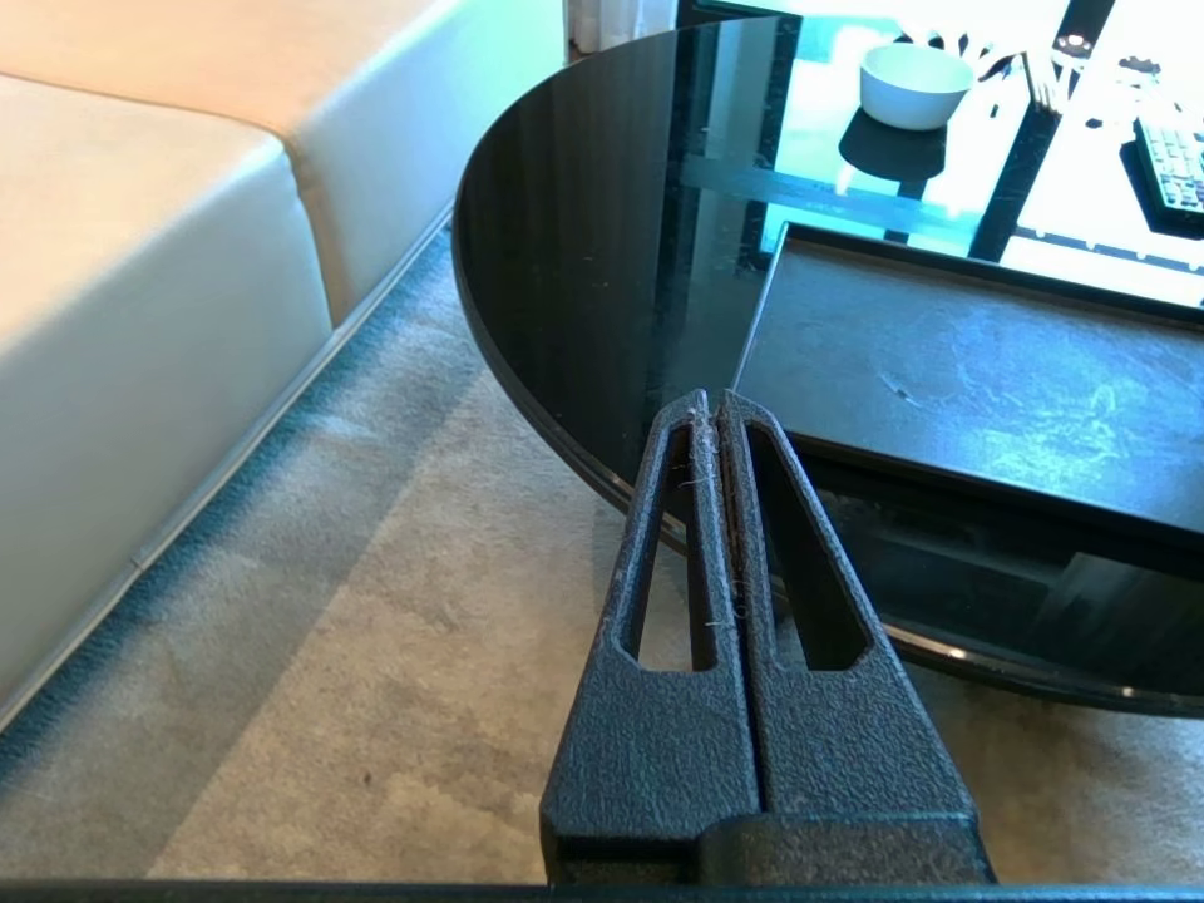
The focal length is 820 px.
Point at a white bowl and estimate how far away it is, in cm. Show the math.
Position in the image: (918, 79)
Opposite edges: (861, 78), (963, 95)
Apparent span = √((963 − 861)² + (95 − 78)²) = 103 px
Real span ≈ 10.3 cm
Depth = focal length × real span / apparent span = 820 × 10.3 / 103 = 82.0 cm
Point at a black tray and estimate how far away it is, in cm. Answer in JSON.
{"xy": [1051, 396], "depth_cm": 55.4}
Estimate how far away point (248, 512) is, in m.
1.01
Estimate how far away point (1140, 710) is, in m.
0.41
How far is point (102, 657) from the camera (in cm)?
86.9
